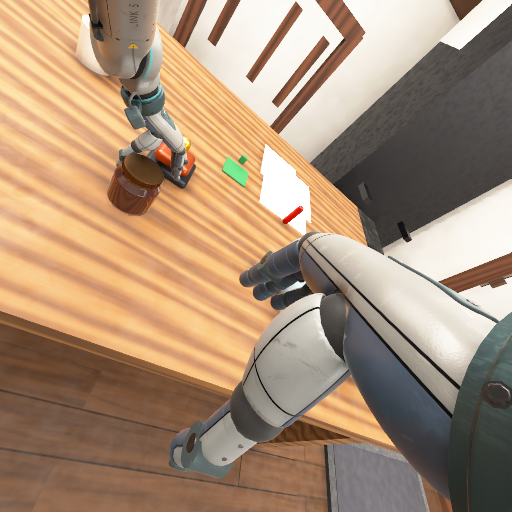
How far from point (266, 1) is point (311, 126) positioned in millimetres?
1058

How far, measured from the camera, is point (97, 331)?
37.8cm

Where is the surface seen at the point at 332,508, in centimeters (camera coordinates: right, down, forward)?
(37.6, 124.2, 127.2)

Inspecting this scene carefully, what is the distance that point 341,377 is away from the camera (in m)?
0.079

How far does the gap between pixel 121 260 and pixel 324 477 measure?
1588 mm

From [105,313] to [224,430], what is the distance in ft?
1.221

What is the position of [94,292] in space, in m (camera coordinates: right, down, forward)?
(-0.251, 0.057, 0.401)

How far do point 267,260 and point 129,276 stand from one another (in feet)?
1.201

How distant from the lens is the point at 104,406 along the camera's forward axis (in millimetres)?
928

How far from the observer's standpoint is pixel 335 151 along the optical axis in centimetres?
226.3

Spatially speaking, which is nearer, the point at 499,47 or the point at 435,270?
the point at 499,47

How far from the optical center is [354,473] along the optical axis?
1.460 m

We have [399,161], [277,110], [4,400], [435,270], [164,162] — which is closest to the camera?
[164,162]

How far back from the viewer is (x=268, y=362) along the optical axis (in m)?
0.084

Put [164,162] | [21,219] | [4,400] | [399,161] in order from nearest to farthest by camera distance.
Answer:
[21,219] → [164,162] → [4,400] → [399,161]

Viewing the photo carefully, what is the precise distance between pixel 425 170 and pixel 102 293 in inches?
85.31

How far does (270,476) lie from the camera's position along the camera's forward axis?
3.883 ft

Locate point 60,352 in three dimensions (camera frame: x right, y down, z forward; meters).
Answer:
(-0.699, 0.345, 0.924)

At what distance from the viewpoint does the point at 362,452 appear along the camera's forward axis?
157.9 cm

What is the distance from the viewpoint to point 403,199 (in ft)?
6.713

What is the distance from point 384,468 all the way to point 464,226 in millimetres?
1796

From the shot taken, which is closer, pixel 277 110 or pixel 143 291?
pixel 143 291

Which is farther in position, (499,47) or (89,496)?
(499,47)
